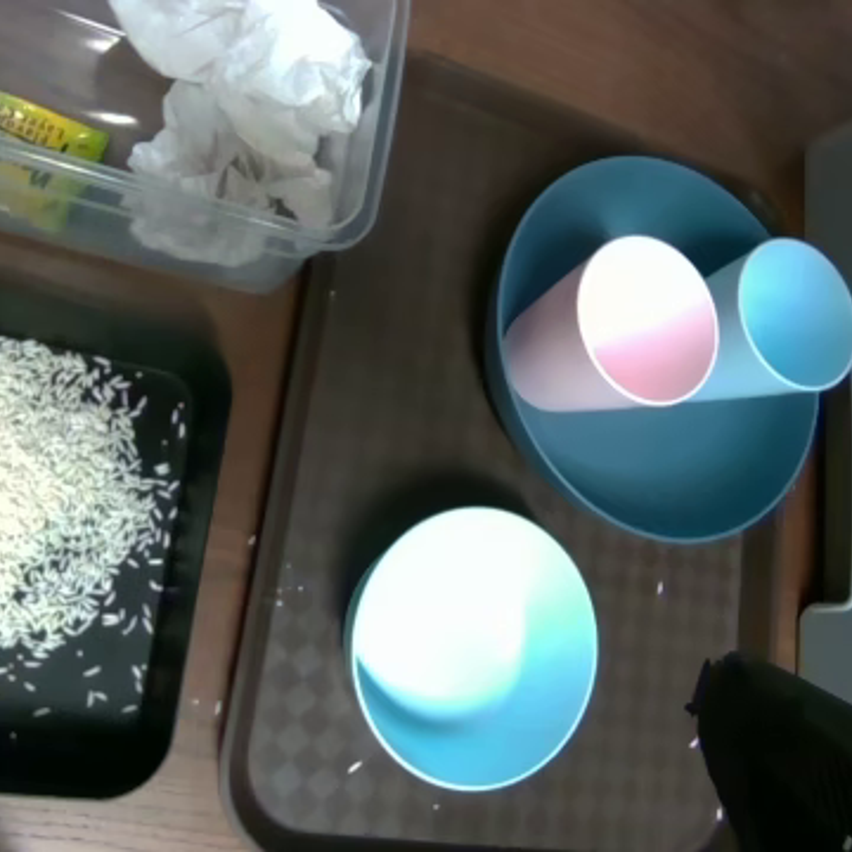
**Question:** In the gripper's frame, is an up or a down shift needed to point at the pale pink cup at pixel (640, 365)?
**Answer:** down

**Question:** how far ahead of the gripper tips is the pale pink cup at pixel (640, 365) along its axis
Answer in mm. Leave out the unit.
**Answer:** 273

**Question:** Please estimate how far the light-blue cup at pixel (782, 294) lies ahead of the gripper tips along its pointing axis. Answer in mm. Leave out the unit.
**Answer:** 314

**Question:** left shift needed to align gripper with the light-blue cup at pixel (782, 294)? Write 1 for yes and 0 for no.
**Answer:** 0

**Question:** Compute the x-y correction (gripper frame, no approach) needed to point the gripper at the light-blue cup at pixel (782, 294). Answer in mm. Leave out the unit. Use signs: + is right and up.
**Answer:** (+230, -40)

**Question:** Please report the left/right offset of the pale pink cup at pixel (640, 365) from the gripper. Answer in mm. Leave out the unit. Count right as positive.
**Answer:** +145

